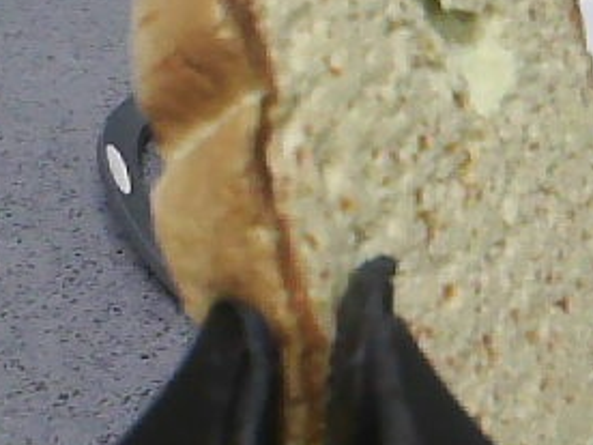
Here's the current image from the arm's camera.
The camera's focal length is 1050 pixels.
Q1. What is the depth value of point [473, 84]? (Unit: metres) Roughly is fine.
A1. approximately 0.15 metres

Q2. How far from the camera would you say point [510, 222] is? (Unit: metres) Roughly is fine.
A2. approximately 0.15 metres

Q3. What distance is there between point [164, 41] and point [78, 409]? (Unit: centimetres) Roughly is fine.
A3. approximately 27 centimetres

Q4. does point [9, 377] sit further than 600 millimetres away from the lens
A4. nope

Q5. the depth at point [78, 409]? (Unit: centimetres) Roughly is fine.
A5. approximately 37 centimetres

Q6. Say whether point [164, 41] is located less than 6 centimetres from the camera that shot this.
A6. nope

